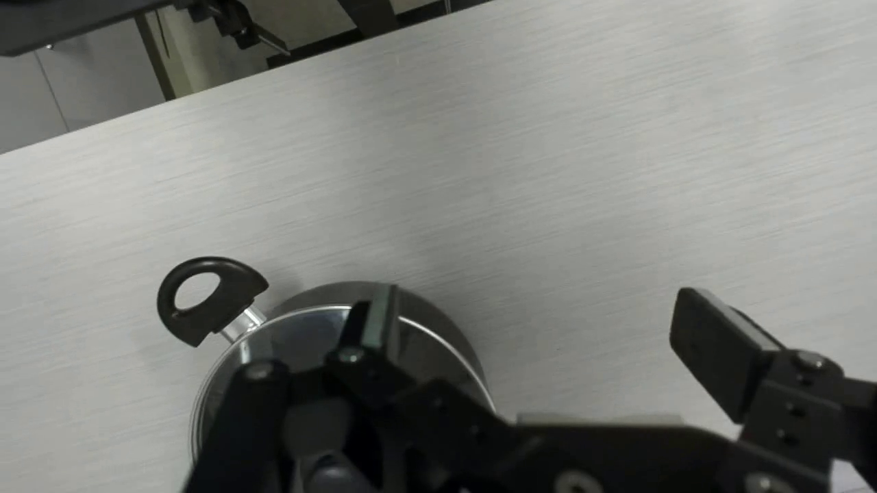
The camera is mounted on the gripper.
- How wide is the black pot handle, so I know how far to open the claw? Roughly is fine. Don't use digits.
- eight centimetres
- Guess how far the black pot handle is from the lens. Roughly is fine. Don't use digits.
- thirty-nine centimetres
